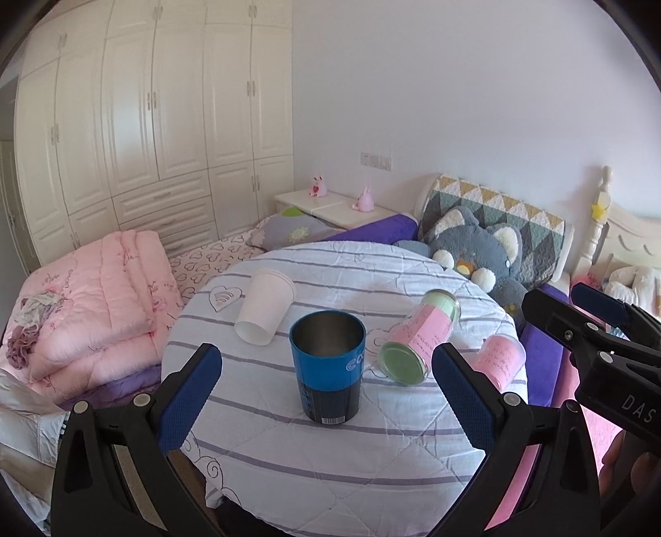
| camera distance the spot at pixel (x=238, y=242) minus the spot at pixel (x=403, y=422) | 137 centimeters |
| the spot at pixel (x=189, y=371) → the spot at pixel (x=374, y=89) length | 172 centimeters |
| the spot at pixel (x=189, y=371) range from camera | 8 centimeters |
| the spot at pixel (x=374, y=89) distance from lens | 127 centimeters |
| how much farther the spot at pixel (x=252, y=88) is than the spot at pixel (x=424, y=226) | 48 centimeters |
| 3D distance between the spot at pixel (x=403, y=422) and the spot at pixel (x=402, y=107) | 152 centimeters |
| sensor-to-spot at pixel (x=402, y=107) distance | 120 centimeters |
